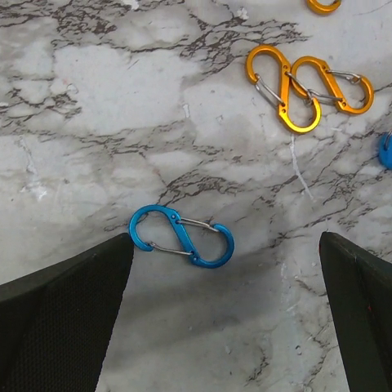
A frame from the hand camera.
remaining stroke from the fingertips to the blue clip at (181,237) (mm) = 6
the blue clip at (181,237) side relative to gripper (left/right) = left
